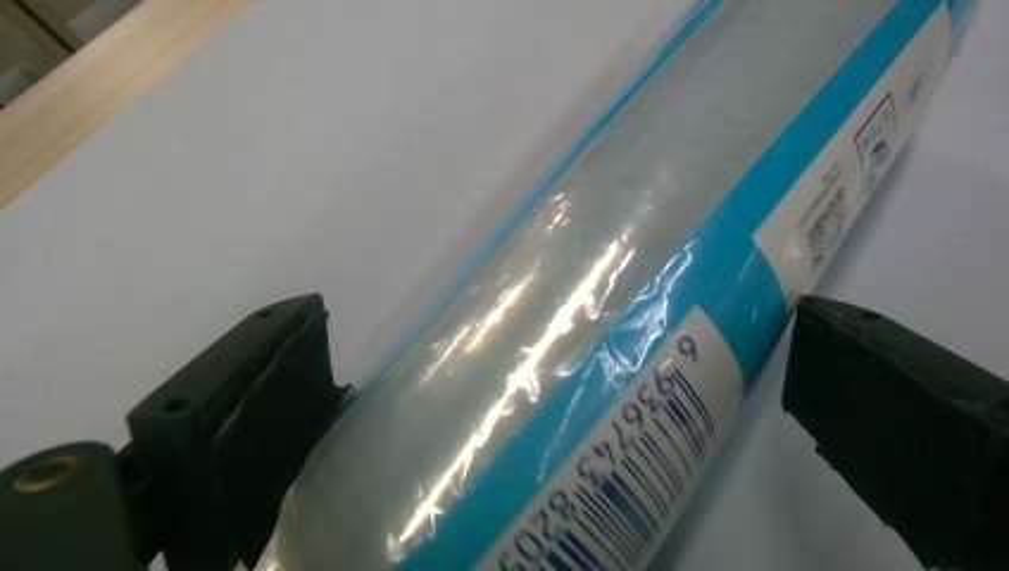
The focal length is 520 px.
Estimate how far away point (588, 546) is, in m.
0.064
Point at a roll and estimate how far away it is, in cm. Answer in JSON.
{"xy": [617, 296], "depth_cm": 7.0}
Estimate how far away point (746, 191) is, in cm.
7.6
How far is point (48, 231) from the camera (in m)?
0.184
